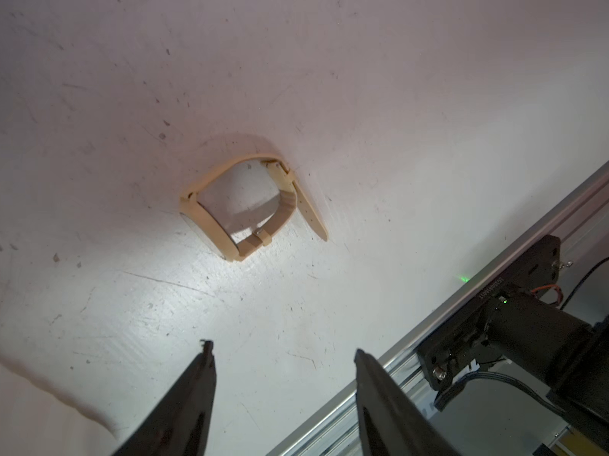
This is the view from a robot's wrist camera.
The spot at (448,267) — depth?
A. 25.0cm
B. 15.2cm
A. 25.0cm
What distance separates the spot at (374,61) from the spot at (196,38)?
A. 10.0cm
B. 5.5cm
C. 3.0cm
A. 10.0cm
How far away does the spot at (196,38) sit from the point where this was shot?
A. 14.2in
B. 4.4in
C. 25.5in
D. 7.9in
B. 4.4in
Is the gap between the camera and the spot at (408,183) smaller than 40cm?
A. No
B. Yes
B. Yes
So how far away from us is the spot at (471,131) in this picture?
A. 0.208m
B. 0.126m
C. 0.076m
A. 0.208m
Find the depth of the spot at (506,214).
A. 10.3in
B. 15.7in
A. 10.3in
